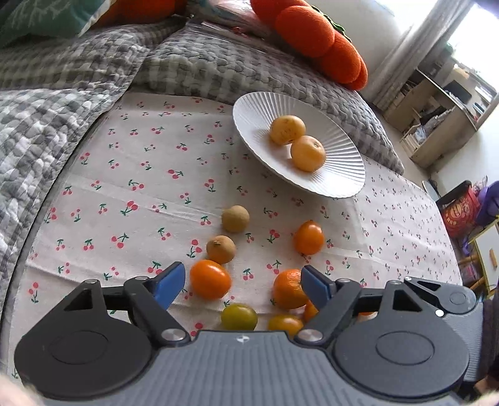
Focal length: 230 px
Operator: Which way should the wrist camera pan, left or right, to bring the white ribbed plate at pixel (342, 176) to the middle of the image?
Robot: right
Operator: When adding a border on one side to centre the white ribbed plate at pixel (342, 176), which side gets the border, left or right?
Robot: right
